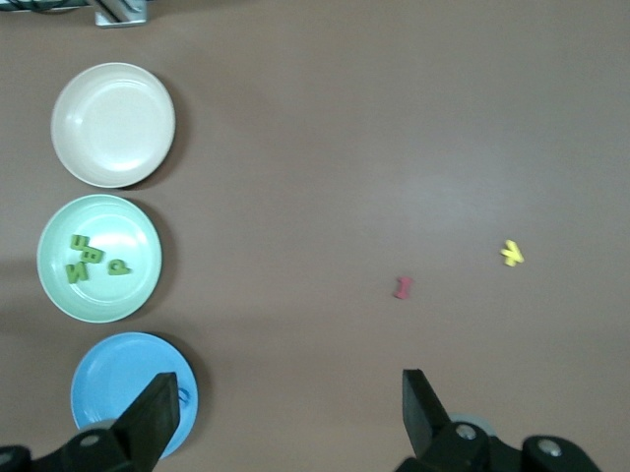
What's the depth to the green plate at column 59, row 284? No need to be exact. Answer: 0.60 m.
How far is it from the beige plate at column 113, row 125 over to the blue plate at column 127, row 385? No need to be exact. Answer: 0.42 m.
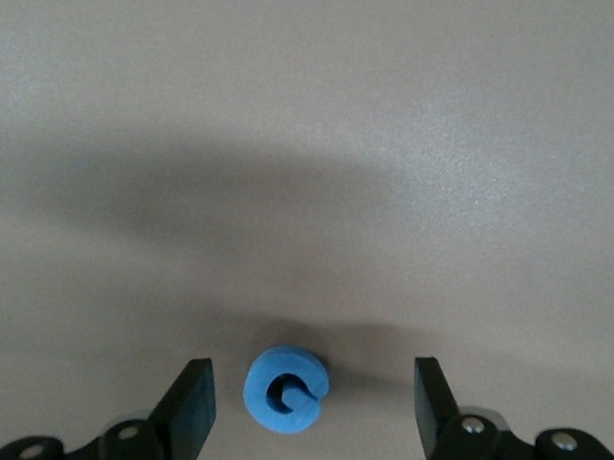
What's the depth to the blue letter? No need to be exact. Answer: 0.18 m.
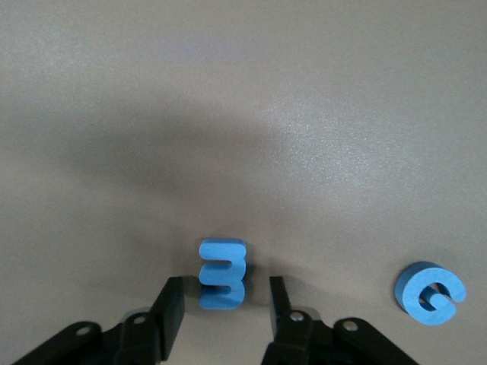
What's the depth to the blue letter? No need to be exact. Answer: 0.15 m.
